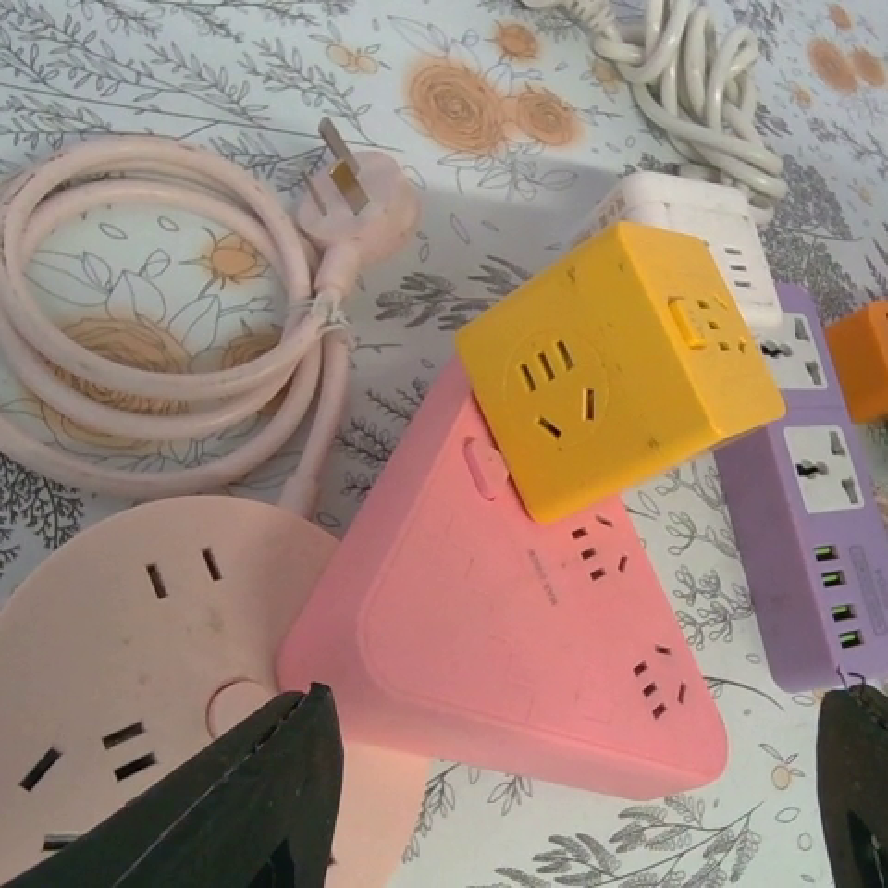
I need the white plug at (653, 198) lined up with the gripper without moving the gripper. Should I move it left or right, as it appears in the image? -> left
If the gripper travels 29 cm the way it's pointing, do its fingertips pass the point level with the white plug? (Y/N) -> Y
Straight-line distance from the fingertips of the gripper to the yellow adapter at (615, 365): greater than 20 cm? (Y/N) -> N
To be placed on the yellow adapter, does the white plug have to go down or up in the frame? -> down
